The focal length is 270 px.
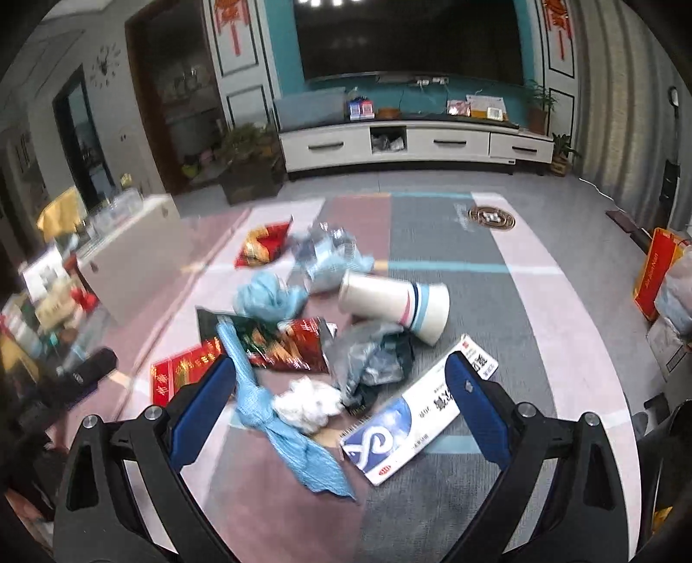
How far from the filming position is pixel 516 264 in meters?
0.291

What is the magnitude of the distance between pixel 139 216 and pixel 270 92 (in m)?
1.889

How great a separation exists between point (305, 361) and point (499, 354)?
176 mm

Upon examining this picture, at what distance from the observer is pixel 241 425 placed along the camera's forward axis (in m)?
0.190

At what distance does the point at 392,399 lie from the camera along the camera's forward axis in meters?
0.197

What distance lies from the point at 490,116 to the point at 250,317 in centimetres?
214.1

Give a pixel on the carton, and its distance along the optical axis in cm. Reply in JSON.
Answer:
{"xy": [182, 373], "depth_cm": 20.4}

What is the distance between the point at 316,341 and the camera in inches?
8.17

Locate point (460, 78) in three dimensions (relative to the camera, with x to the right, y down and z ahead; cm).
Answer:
(87.1, -149.7, 139.5)

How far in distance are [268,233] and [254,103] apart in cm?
194.5

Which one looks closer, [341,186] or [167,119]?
[341,186]

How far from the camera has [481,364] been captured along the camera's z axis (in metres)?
0.183

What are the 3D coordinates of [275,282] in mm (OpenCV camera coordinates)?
(-63, 1, 243)

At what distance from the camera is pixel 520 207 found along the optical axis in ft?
3.976

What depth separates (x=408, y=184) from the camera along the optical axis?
1529 millimetres

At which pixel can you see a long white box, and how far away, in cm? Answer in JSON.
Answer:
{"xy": [415, 416], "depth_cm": 16.3}

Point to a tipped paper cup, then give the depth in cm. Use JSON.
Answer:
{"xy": [392, 303], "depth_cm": 19.5}

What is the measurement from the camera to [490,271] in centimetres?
29.0

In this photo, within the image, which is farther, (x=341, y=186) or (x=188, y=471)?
(x=341, y=186)

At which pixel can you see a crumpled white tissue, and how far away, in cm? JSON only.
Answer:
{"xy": [307, 403], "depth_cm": 17.1}

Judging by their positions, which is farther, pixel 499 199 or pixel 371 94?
pixel 371 94
